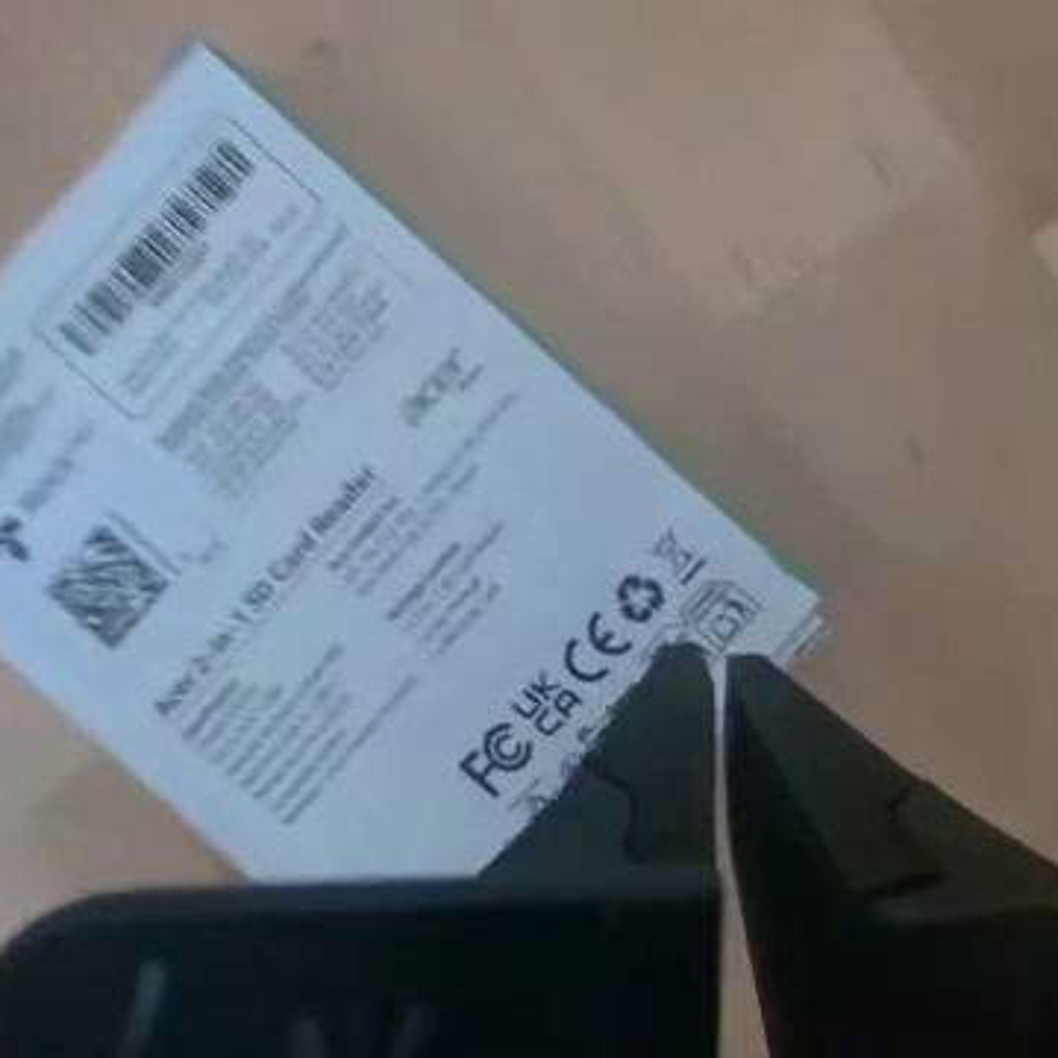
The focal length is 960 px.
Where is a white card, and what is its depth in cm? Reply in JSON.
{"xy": [236, 468], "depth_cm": 13.4}
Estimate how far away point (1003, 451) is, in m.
0.15
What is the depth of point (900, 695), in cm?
15.1
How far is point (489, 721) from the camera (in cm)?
13.2
